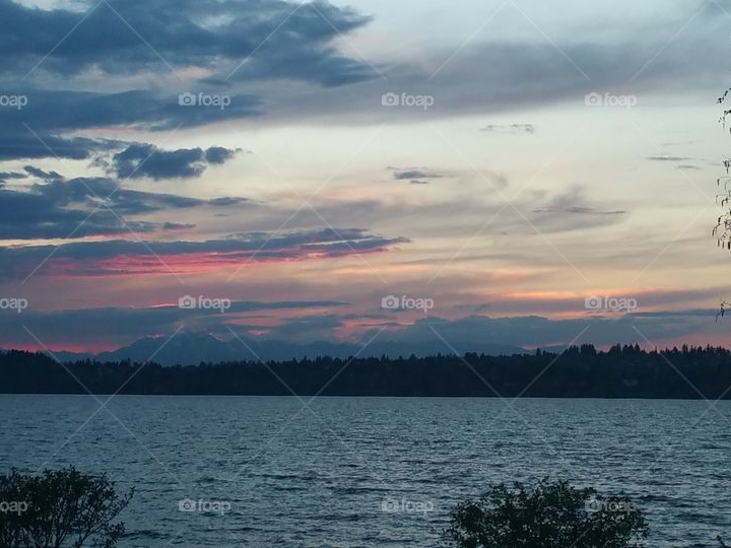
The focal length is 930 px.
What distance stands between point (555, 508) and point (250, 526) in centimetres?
4721

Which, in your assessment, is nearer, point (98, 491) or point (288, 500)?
point (98, 491)

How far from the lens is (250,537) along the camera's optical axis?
5907 centimetres

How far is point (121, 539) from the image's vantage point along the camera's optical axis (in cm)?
5772

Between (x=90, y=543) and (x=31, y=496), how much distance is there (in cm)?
3219

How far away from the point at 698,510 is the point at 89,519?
60248 millimetres

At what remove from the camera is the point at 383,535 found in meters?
58.7

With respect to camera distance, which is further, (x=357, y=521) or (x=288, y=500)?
(x=288, y=500)

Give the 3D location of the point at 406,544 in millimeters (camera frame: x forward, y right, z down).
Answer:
(55332, 2458, 16140)

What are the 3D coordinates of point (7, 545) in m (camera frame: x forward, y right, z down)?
(23.77, -9.07, 6.89)

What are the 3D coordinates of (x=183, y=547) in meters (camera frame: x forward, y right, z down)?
(55.53, -10.84, 16.29)

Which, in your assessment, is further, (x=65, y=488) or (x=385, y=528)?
(x=385, y=528)

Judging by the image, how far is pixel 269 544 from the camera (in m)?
56.1

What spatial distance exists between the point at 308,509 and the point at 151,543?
1800cm

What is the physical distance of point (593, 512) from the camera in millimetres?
20415

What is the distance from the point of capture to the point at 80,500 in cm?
2503

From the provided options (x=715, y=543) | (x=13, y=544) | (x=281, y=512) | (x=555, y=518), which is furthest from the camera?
(x=281, y=512)

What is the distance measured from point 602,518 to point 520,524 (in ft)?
6.29

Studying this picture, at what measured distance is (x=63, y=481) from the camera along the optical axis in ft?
80.8

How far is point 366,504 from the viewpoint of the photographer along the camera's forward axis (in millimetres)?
74395

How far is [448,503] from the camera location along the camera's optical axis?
244ft

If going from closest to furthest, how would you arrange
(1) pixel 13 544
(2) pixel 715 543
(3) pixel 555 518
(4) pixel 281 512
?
(3) pixel 555 518 < (1) pixel 13 544 < (2) pixel 715 543 < (4) pixel 281 512

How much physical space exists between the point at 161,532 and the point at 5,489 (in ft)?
126
